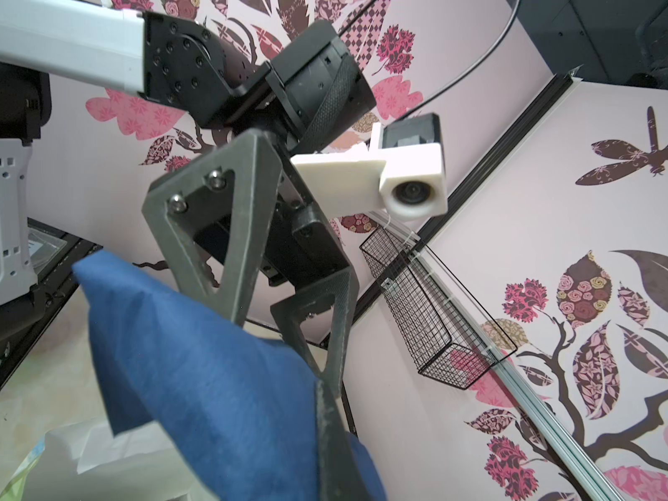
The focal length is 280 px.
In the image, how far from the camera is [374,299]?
936 millimetres

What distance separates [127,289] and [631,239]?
0.721 metres

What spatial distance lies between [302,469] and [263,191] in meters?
0.089

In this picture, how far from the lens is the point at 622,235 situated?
0.534 meters

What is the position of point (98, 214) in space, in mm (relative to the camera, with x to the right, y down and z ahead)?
(-558, -79, 618)

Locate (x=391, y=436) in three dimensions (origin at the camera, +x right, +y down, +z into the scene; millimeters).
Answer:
(139, 430, 731)

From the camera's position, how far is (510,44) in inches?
25.56

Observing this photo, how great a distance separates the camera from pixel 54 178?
0.557m

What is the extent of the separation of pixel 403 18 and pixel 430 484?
2.981ft

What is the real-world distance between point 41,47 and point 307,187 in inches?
10.12

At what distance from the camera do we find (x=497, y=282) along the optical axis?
667 millimetres

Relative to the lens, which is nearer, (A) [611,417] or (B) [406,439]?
(A) [611,417]

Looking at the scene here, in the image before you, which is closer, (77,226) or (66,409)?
(66,409)

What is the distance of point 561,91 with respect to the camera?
70.5 centimetres

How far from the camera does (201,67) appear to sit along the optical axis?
0.637 feet

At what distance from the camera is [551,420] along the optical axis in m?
0.501

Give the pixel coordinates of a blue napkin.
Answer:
(201, 381)

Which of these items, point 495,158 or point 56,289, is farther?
point 495,158
